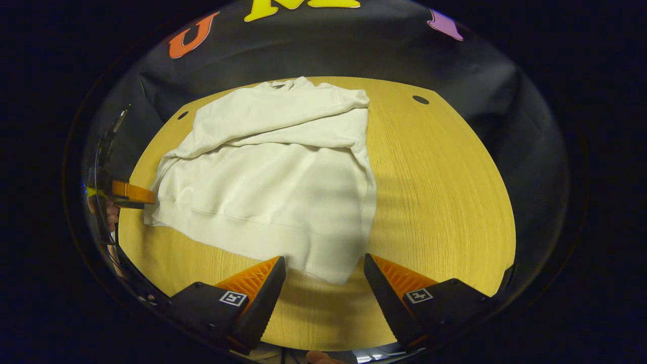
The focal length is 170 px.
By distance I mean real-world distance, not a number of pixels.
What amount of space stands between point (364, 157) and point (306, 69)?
463 millimetres

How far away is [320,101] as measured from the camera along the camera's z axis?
0.32 meters

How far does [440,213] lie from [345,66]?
55.3cm

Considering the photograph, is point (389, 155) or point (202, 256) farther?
point (389, 155)

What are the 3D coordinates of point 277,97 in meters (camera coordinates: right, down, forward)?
(-0.108, -0.229, 0.305)

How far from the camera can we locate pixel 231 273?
156 millimetres

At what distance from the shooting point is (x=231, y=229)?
0.602 ft

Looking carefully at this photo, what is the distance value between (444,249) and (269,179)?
0.906 feet

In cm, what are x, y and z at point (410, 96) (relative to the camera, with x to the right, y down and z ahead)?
(26.4, -31.1, 37.4)

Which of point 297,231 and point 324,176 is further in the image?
point 324,176

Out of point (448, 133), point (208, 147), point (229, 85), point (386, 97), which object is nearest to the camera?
point (208, 147)

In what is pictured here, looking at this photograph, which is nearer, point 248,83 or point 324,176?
point 324,176

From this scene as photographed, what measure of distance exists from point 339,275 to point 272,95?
1.322 ft

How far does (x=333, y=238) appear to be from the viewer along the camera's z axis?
18.1cm

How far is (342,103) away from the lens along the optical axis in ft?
0.99

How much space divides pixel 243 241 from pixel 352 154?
0.678 ft

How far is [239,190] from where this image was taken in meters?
0.21

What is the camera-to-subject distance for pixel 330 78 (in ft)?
1.41

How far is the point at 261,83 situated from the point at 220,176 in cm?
41.2

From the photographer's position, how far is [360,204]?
20.4 cm

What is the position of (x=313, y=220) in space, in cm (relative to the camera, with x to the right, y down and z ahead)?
(-1.4, 4.7, 19.2)

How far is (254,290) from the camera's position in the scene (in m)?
0.08

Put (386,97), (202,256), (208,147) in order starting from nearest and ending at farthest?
1. (202,256)
2. (208,147)
3. (386,97)
